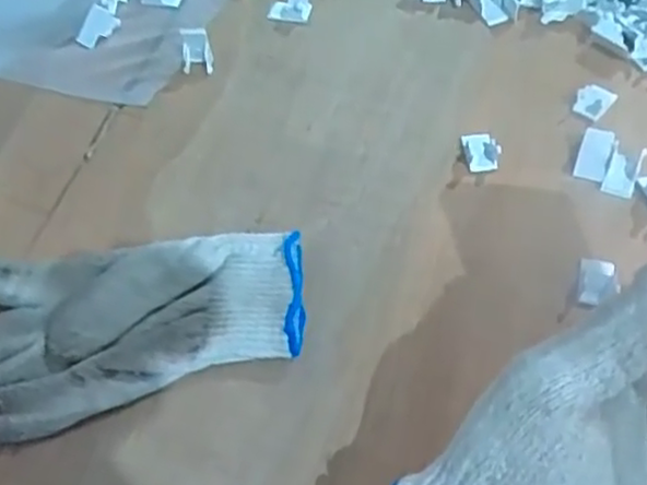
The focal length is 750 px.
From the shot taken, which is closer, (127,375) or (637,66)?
(127,375)

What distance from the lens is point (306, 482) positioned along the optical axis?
0.358 metres

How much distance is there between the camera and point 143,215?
1.504 feet

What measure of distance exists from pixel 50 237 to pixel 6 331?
0.068 m

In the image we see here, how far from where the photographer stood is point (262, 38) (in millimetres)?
545

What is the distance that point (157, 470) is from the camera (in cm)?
36.6

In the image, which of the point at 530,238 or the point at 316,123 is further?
the point at 316,123

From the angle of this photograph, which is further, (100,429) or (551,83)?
(551,83)

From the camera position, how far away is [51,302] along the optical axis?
41.6 cm

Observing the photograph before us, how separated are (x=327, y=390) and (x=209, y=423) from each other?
6.2 cm

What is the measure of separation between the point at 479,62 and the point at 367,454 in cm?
28.6

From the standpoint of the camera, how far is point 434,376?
0.387 metres

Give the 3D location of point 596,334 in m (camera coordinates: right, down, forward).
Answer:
(0.094, 0.032, 0.259)

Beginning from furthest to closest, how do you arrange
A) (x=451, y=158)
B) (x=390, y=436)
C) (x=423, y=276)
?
(x=451, y=158) > (x=423, y=276) > (x=390, y=436)

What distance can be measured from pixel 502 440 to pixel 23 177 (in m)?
0.359

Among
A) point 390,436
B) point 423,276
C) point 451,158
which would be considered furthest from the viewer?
point 451,158

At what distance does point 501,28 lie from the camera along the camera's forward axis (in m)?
0.537

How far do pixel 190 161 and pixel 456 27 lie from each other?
218 mm

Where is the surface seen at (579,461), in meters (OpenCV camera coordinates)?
(0.088, 0.075, 0.255)

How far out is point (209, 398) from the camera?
1.267 ft

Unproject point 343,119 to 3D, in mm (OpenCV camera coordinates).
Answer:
(13, -82, 496)

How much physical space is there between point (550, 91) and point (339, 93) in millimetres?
140

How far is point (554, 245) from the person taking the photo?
1.407ft
